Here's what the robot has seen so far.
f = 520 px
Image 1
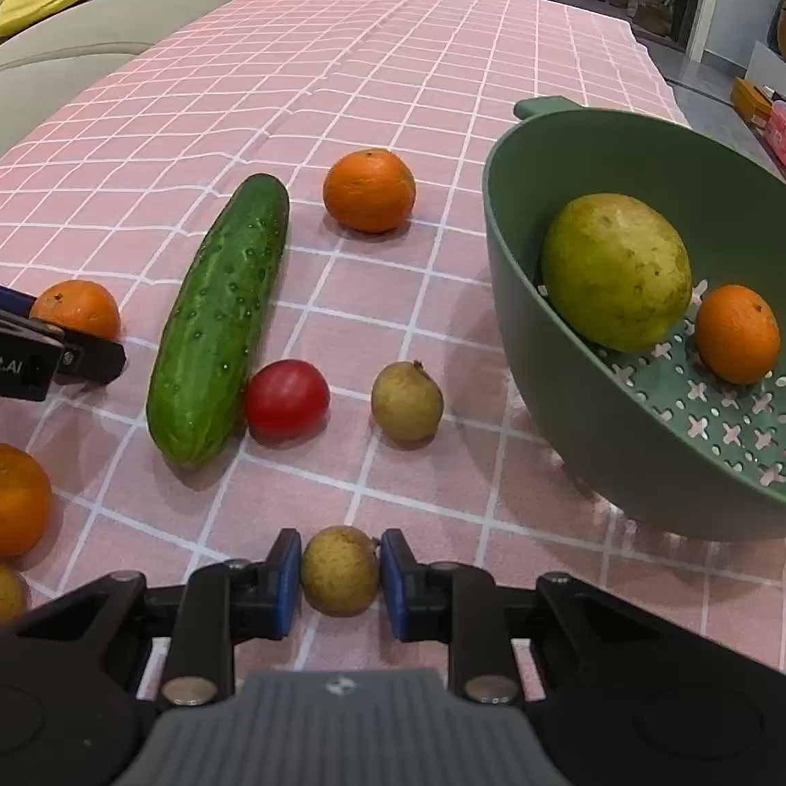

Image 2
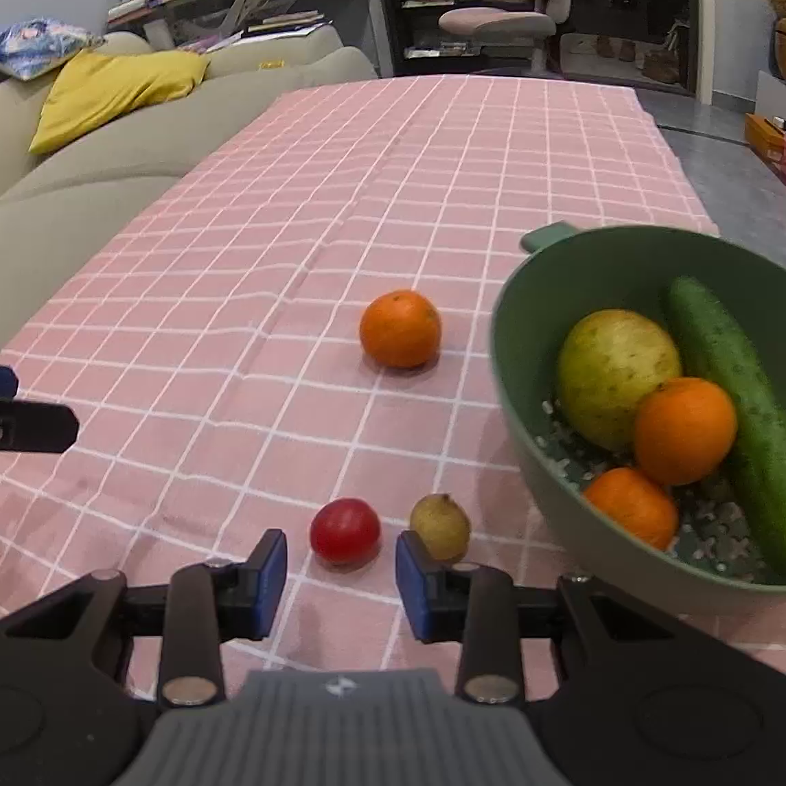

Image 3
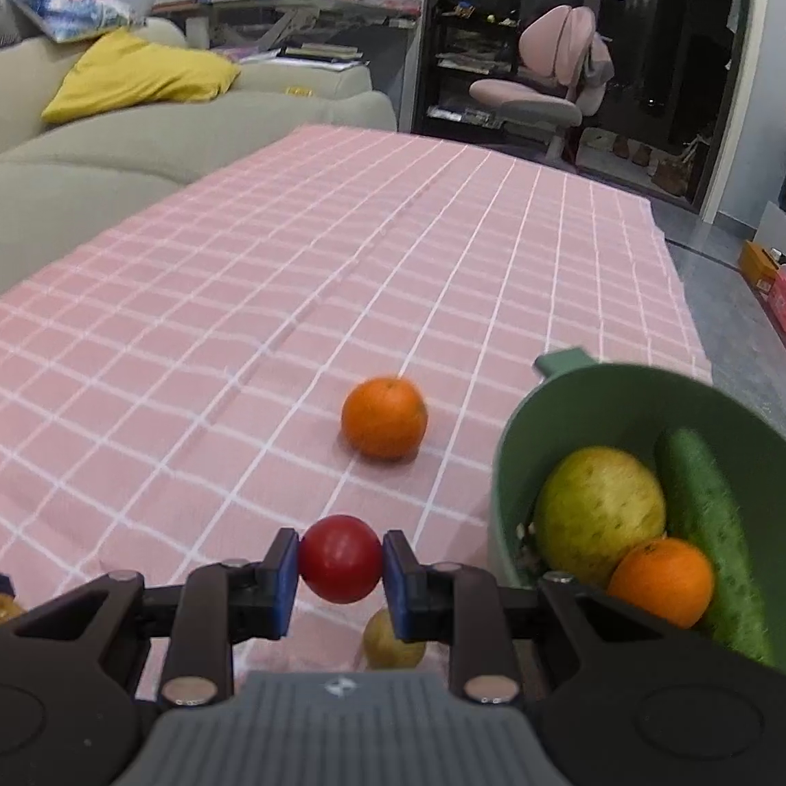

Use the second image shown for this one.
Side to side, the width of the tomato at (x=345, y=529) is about 3.1 cm.
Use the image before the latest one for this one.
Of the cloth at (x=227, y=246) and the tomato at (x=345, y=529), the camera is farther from the cloth.
